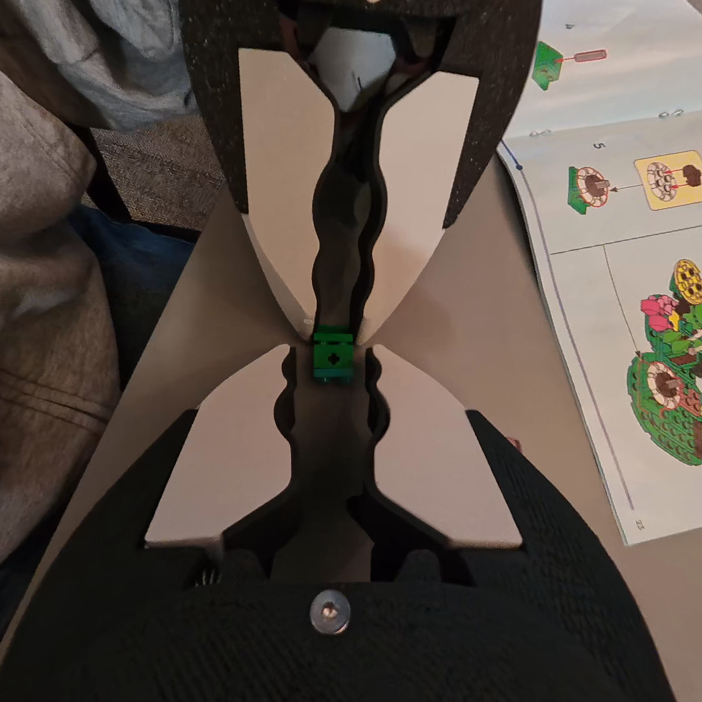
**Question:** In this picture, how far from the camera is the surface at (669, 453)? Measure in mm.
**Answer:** Roughly 156 millimeters.

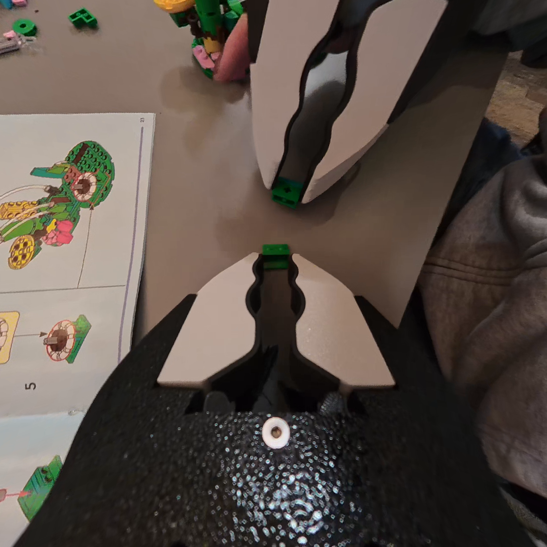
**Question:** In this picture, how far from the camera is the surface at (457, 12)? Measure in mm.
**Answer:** Roughly 88 millimeters.

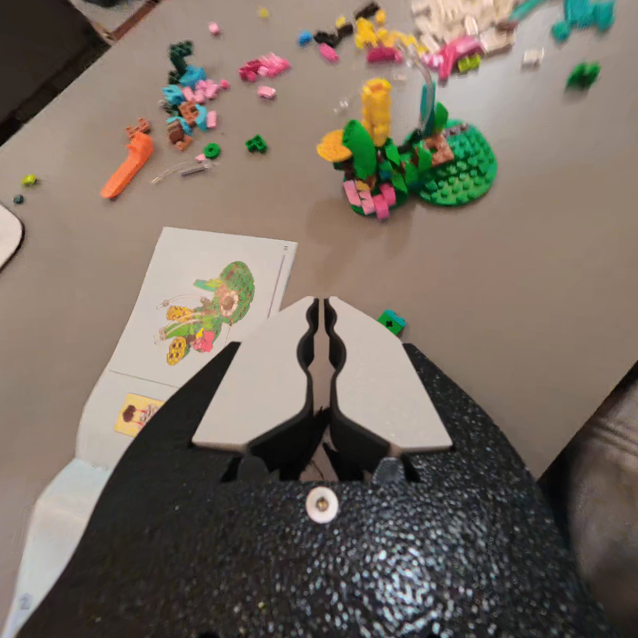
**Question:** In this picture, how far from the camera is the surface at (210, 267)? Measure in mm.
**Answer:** Roughly 223 millimeters.

